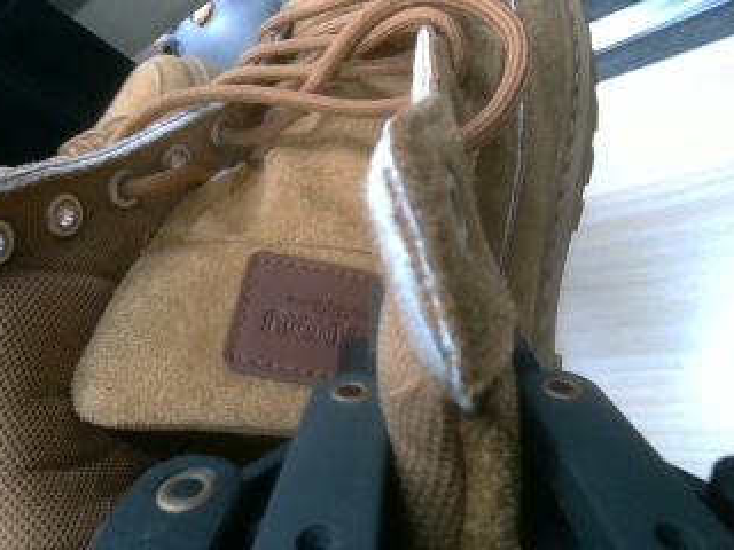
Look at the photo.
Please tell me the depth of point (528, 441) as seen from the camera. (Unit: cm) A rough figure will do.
That's 7 cm.
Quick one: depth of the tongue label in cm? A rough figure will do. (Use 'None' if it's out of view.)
Looks like 11 cm.
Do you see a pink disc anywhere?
No.
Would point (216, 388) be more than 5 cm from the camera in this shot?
Yes.
